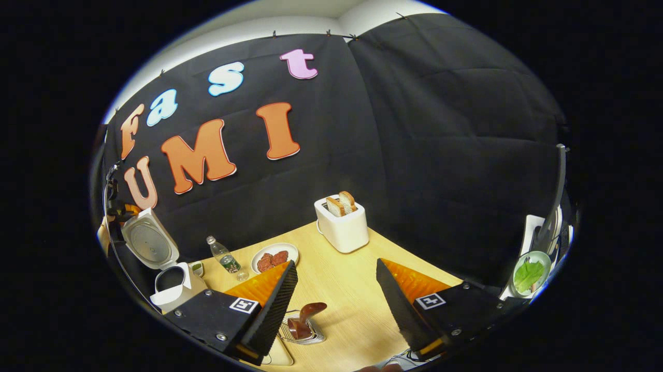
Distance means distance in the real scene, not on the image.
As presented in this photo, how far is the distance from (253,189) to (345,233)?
49.5cm

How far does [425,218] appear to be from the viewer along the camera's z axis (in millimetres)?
783

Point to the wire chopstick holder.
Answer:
[318, 339]

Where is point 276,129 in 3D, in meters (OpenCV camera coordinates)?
(-0.266, -0.320, 0.702)

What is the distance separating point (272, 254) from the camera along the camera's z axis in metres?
0.594

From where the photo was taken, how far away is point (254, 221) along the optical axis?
758mm

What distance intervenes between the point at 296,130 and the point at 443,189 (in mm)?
767

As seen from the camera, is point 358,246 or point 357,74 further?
point 357,74

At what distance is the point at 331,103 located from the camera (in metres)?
0.774

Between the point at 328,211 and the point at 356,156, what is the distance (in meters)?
0.502

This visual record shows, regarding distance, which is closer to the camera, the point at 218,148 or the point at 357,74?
the point at 218,148

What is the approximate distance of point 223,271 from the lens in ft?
1.691

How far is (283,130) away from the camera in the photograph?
28.27 inches

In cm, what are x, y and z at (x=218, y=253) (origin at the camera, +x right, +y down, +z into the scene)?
(-37.5, 23.5, 41.1)

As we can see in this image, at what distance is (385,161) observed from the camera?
0.910 metres

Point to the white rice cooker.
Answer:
(170, 281)

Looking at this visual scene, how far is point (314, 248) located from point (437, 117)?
80.9 cm

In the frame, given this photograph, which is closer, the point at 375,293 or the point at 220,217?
the point at 375,293

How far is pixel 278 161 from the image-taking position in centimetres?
74.7
